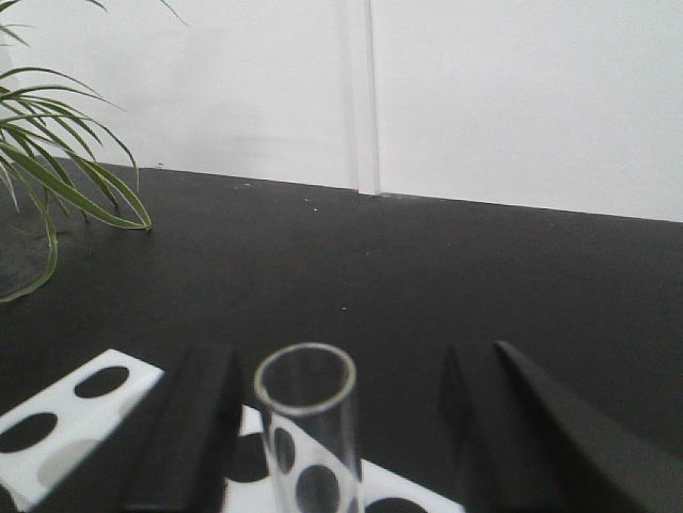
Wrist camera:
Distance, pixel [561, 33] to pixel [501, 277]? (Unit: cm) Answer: 25.8 centimetres
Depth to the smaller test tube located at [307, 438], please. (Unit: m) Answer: 0.092 metres
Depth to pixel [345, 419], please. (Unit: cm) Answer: 9.4 centimetres
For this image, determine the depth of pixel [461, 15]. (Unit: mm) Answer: 570 millimetres
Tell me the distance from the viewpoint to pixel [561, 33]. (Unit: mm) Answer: 533 millimetres
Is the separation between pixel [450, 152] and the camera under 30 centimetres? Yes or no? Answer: no
